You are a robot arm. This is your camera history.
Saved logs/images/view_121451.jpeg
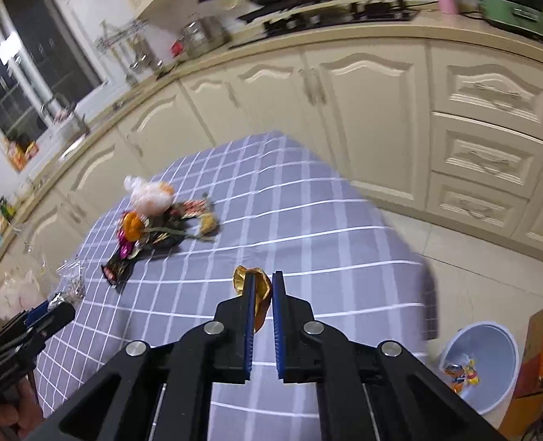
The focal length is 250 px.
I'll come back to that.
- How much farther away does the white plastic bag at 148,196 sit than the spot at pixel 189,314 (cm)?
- around 7.4 cm
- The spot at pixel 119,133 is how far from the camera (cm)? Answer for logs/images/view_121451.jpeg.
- around 103.6 cm
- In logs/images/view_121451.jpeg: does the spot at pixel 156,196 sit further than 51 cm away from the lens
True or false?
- false
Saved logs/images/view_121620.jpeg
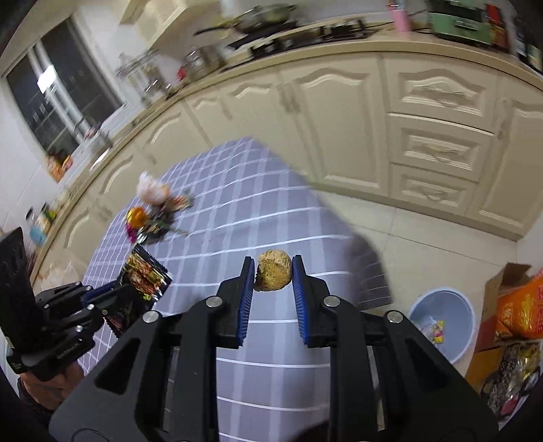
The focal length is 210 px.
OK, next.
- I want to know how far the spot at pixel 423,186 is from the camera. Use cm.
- around 72.9 cm
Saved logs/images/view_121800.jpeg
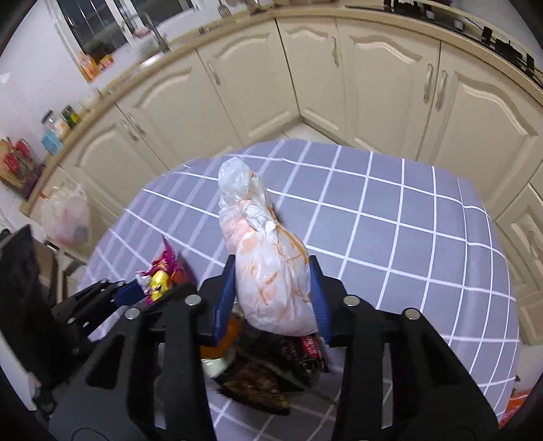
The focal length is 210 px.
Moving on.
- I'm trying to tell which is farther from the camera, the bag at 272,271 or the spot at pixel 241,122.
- the spot at pixel 241,122
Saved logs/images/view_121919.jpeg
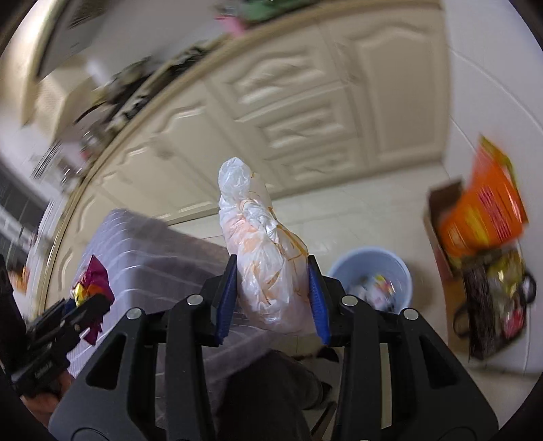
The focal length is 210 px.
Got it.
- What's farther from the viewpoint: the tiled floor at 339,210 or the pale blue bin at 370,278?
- the tiled floor
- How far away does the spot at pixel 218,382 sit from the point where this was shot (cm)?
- around 21.8 cm
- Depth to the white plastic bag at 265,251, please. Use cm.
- around 10.3 cm
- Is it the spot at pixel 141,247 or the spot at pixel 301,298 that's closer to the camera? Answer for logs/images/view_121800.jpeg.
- the spot at pixel 301,298
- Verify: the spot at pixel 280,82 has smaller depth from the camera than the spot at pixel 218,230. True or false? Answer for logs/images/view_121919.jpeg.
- true
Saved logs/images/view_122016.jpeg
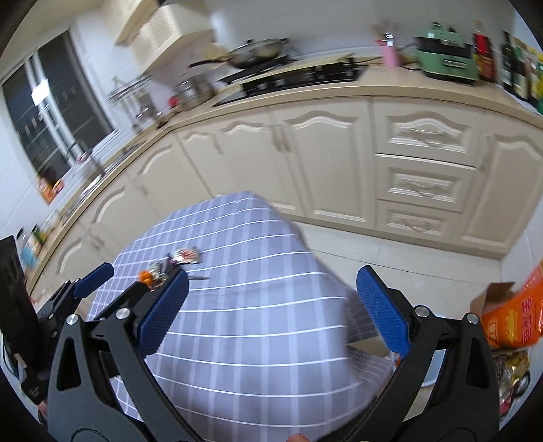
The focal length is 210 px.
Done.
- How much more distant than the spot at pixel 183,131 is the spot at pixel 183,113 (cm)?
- around 25.0 cm
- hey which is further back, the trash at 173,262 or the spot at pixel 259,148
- the spot at pixel 259,148
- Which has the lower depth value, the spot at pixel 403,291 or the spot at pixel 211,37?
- the spot at pixel 403,291
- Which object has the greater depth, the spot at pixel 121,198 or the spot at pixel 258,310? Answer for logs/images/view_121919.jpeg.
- the spot at pixel 121,198
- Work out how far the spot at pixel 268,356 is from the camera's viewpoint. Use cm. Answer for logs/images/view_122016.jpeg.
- around 19.6 cm
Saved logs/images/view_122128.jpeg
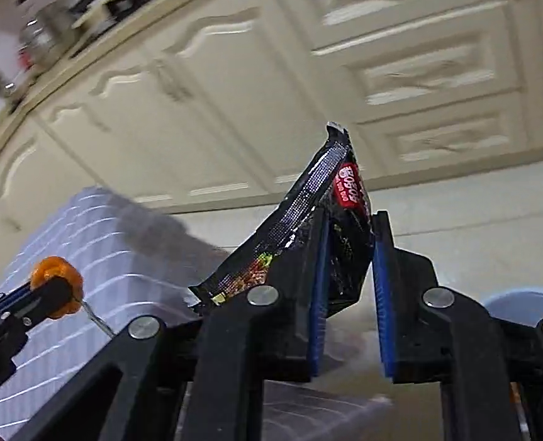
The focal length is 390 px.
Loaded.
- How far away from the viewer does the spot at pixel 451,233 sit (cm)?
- around 95.0 cm
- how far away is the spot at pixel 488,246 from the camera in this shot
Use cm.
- around 86.9 cm
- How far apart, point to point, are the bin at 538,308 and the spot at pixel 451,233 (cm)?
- around 41.8 cm
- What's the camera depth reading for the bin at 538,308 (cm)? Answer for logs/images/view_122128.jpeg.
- around 55.4 cm
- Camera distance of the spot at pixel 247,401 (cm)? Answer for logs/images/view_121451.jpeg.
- around 15.0 cm
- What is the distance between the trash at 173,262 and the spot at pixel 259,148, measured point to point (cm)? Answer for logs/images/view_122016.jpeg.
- around 76.9 cm
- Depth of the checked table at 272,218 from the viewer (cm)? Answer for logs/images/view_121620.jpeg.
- around 23.2 cm
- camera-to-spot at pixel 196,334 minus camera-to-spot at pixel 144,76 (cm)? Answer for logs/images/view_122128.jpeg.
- around -87.7 cm
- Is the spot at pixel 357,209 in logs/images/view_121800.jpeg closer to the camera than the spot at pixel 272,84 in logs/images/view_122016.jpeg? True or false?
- true
